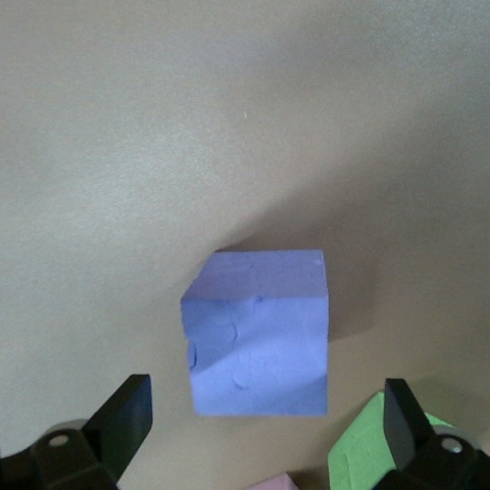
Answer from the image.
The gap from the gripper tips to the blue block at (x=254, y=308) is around 4 cm.
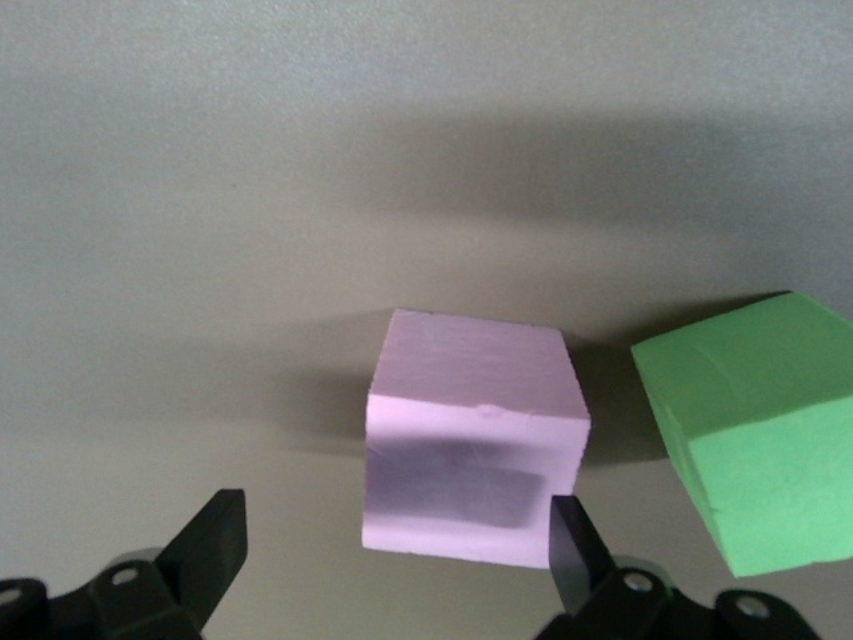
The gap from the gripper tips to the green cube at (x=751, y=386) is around 11 cm.
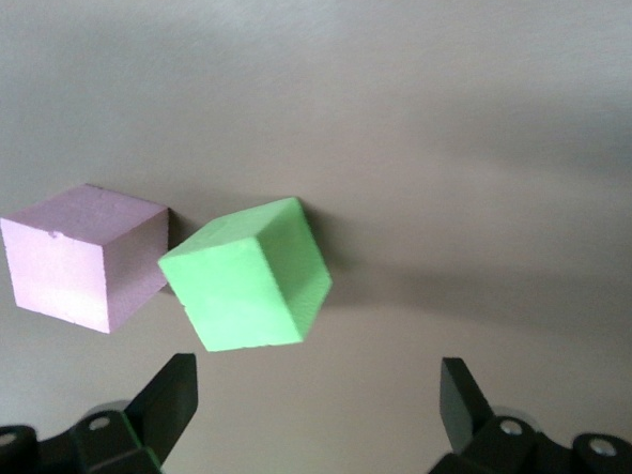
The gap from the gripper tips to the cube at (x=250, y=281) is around 6 cm.
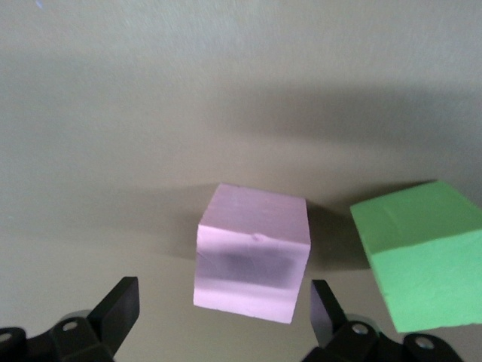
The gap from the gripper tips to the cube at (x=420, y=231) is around 11 cm.
